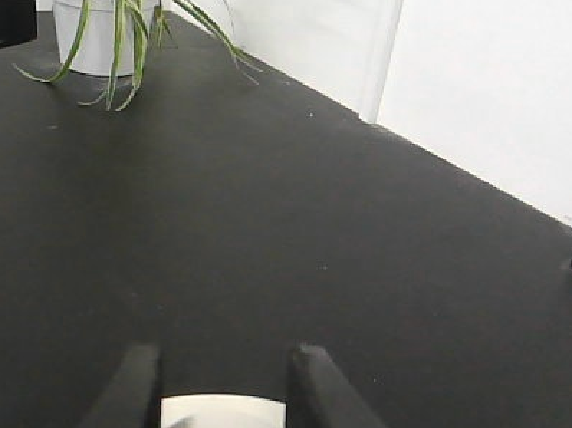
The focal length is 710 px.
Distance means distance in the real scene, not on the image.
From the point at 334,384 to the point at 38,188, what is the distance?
2.343ft

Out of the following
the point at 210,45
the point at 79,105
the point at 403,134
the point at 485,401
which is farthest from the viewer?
the point at 210,45

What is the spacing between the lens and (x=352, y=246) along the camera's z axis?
764 millimetres

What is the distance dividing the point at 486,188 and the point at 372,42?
29.4 cm

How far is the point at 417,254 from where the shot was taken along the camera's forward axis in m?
0.770

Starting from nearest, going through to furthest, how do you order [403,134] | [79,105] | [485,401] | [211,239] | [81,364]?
[81,364] → [485,401] → [211,239] → [79,105] → [403,134]

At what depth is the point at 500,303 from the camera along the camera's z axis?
0.714 metres

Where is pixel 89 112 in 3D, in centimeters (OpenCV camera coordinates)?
(-27.4, -14.3, 98.3)

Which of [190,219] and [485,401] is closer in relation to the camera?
[485,401]

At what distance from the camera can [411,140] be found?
106.4 centimetres

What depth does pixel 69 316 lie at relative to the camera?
1.871 feet

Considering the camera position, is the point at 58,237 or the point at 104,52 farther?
the point at 104,52

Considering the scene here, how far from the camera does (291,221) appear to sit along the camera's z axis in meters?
0.786

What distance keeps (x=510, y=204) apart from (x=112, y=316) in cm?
55.6

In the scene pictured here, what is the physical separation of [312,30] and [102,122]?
1.405ft

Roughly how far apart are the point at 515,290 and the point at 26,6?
574 mm

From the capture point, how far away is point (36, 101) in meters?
0.994

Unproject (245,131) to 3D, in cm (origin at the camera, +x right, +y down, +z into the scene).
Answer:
(-5.7, -11.6, 100.0)

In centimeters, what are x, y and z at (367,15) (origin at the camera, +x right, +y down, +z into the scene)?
(12.2, -30.1, 109.7)

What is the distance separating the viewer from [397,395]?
1.840ft

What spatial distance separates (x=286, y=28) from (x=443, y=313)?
736 mm

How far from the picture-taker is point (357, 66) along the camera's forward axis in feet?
3.725

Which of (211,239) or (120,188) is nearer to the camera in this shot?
(211,239)
